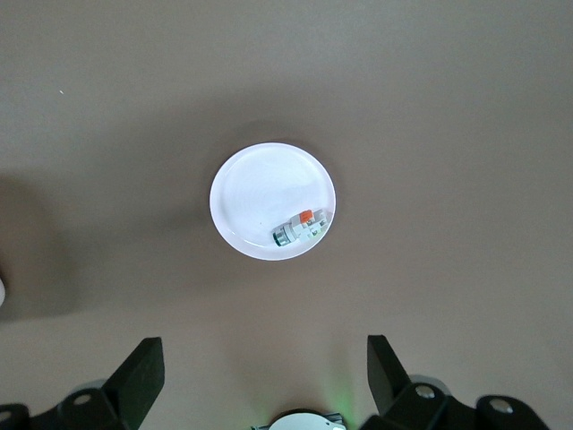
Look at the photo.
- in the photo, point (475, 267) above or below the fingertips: Above.
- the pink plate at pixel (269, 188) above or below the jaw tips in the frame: Above.
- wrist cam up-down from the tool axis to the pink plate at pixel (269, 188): 0.060 meters up.
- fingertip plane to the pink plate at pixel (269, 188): 0.360 meters.
